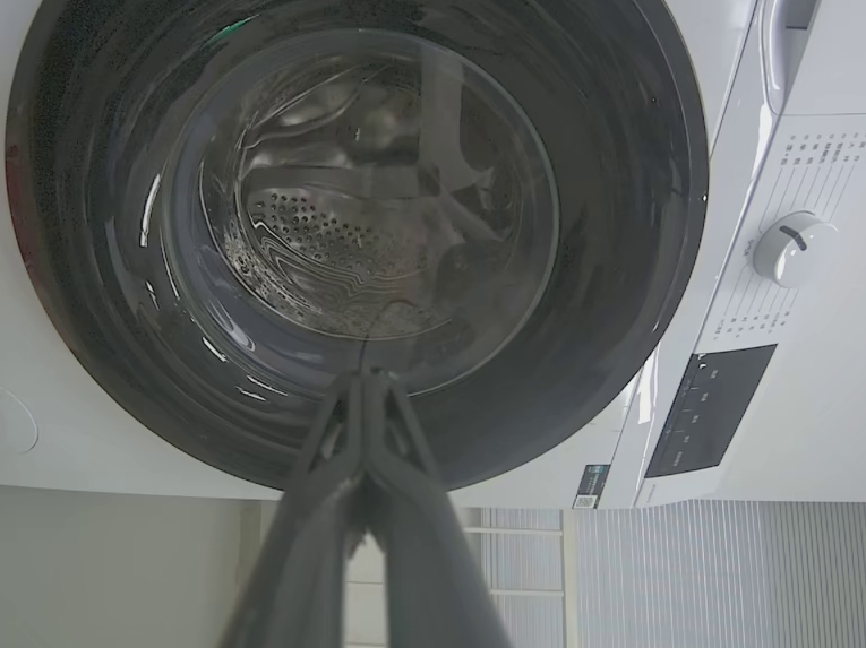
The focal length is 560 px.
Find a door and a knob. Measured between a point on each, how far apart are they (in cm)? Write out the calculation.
Door: pixel (109, 336), depth ~ 46.2 cm
Knob: pixel (789, 249), depth ~ 42.6 cm
Difference across the image ~ 54.7 cm
Depth difference = 46.2 - 42.6 = 3.6 cm
Total distance = sqrt(difference across the image**2 + depth difference**2) = sqrt(54.7**2 + 3.6**2) = 54.8 cm
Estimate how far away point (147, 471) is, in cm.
60.4
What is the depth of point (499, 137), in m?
0.41
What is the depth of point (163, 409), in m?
0.50
